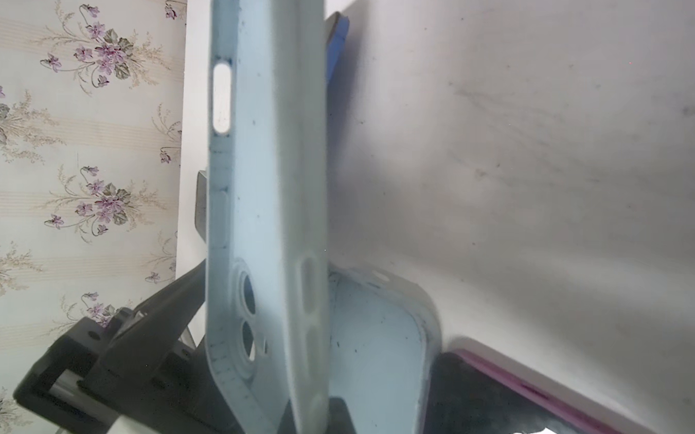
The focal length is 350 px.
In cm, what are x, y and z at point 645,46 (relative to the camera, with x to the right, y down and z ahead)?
(7.5, -4.1, 9.7)

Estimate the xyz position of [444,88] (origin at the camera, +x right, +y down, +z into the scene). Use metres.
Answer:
(0.038, -0.048, 0.145)

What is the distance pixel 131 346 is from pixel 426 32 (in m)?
0.180

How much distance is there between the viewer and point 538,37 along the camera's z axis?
117mm

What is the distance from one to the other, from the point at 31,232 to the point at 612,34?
2.335 ft

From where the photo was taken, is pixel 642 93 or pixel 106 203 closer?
pixel 642 93

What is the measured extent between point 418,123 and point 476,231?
0.050 m

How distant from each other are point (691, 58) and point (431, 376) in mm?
119

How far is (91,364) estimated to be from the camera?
14.6cm

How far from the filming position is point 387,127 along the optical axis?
170 millimetres

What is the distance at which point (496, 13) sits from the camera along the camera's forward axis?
128 millimetres

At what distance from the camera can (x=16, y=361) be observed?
0.526 metres

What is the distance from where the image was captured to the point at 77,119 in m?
0.516

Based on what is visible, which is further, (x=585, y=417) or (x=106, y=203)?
(x=106, y=203)

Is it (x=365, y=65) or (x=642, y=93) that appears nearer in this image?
(x=642, y=93)

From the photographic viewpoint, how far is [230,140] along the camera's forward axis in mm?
123

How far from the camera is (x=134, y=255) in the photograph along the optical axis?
0.603 meters

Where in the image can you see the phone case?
(270, 126)
